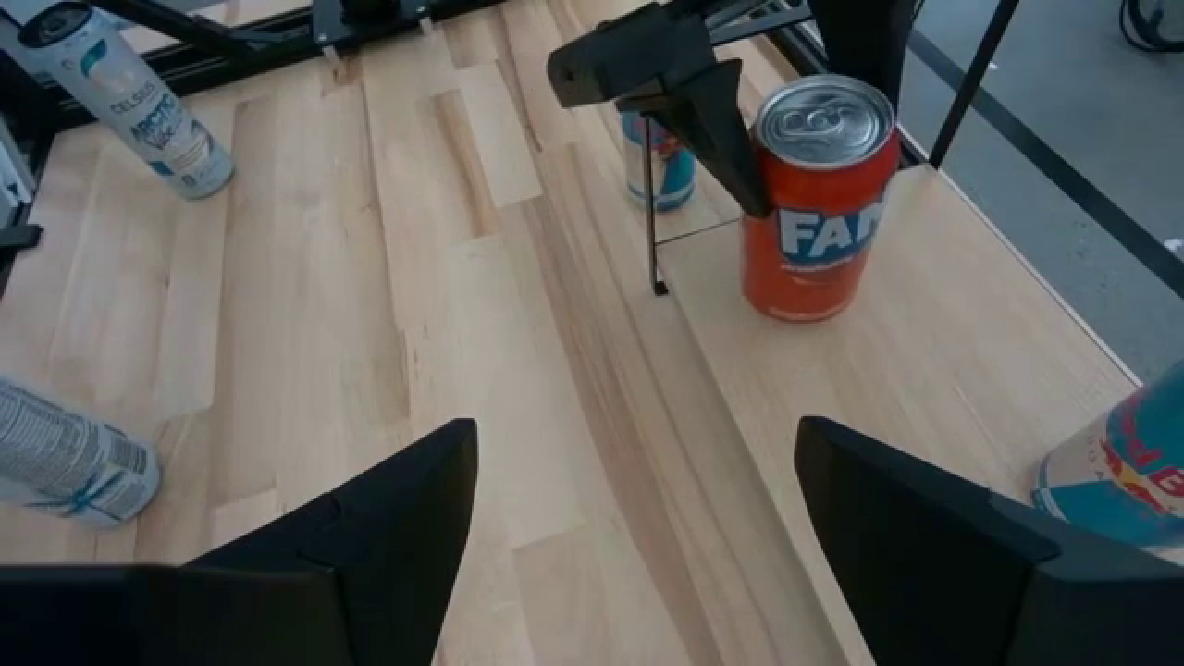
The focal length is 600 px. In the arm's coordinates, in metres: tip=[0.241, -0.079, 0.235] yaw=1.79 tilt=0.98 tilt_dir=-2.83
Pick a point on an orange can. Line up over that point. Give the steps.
Orange can: pixel (814, 200)
Going straight down, the gripper lands at: (669, 641)
Offset right in the image: about 0.075 m
Offset up in the image: about 0.144 m
Image right, in the arm's axes = (cos(yaw), sin(yaw)) = (cos(1.79), sin(1.79)) = (-0.217, 0.976)
Image up, in the arm's axes = (-sin(yaw), cos(yaw)) = (-0.976, -0.217)
Move = offset right * image right + offset up * image up = 0.075 * (-0.217, 0.976) + 0.144 * (-0.976, -0.217) = (-0.157, 0.042) m
Goal = tip + move = (0.241, -0.079) + (-0.157, 0.042) = (0.084, -0.037) m
Length of the move = sqrt((-0.157)^2 + 0.042^2) = 0.163 m
Lined up already (within 0.02 m)? 0.163 >= 0.02, so no
